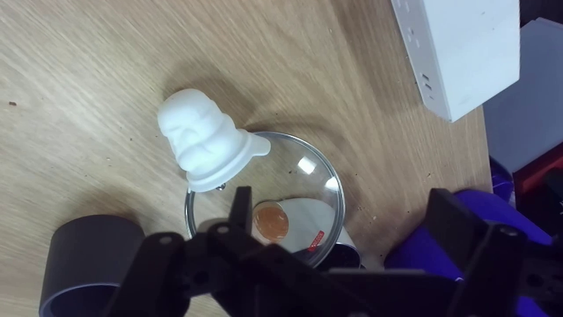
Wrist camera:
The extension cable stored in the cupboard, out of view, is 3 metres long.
(1) How far into the scene is the brown knob seen at 271,223, counting from the camera, in centimetres? Round it. Tell me briefly.
Solution: Estimated at 30 cm.
(2) Tell me if the brown knob seen at 271,223 is wider than 2 cm. (yes/no)
Solution: Yes
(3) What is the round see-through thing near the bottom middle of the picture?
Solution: It looks like a glass pot lid with a metal rim.
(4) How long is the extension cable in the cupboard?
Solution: 3 metres
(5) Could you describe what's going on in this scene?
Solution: A robot gripper reaches over a wooden tabletop scattered with household items. A clear round lid with a metal rim sits near the middle with a small white sculpted figure beside it. A dark cup, a white box-like object and something purple are around the edges.
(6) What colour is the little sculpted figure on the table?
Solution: The little figure is white.
